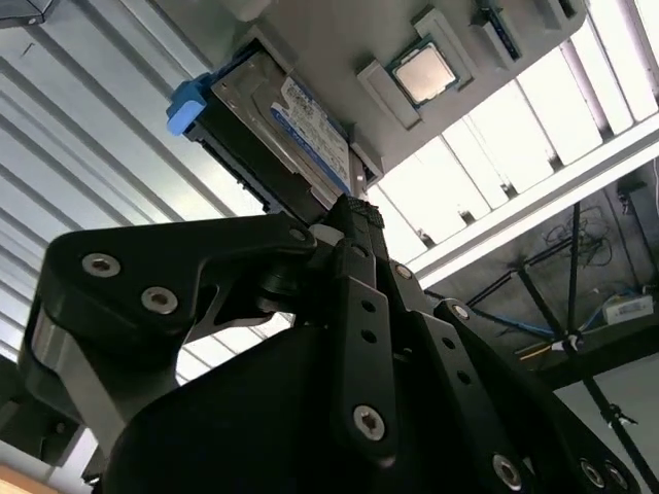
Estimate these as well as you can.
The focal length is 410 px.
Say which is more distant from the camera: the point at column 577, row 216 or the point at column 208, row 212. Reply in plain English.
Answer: Of the point at column 577, row 216 and the point at column 208, row 212, the one farther from the camera is the point at column 577, row 216.
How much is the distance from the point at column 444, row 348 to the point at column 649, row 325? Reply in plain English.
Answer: The direct distance between the point at column 444, row 348 and the point at column 649, row 325 works out to 180.5 centimeters.
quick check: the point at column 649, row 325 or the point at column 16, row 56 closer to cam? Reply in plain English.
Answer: When the point at column 649, row 325 and the point at column 16, row 56 are compared by distance to the camera, the closer is the point at column 16, row 56.
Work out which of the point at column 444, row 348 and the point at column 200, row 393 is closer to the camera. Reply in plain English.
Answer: Between the point at column 444, row 348 and the point at column 200, row 393, the one that comes first in depth is the point at column 200, row 393.
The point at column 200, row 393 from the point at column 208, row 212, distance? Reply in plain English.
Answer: The 3D distance between the point at column 200, row 393 and the point at column 208, row 212 comes to 31.0 centimeters.
